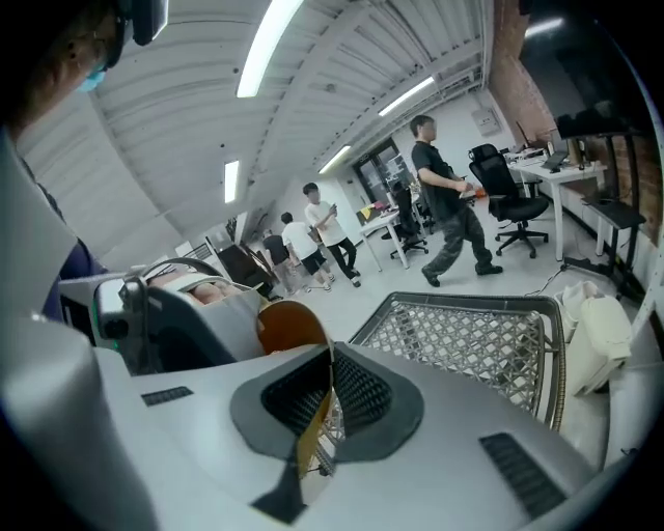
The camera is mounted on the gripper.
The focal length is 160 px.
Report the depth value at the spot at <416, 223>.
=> 2022 mm.
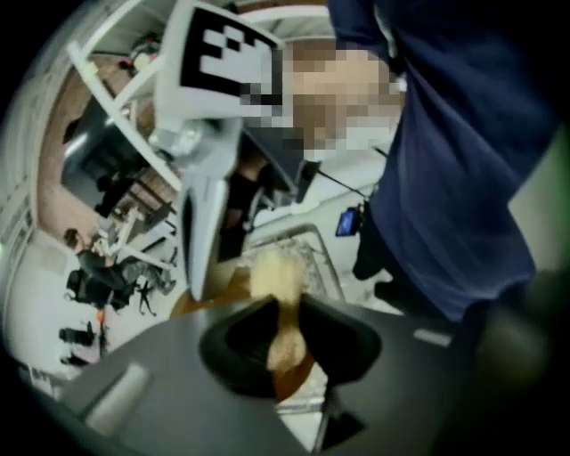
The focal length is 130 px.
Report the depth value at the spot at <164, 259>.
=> 1472 mm.
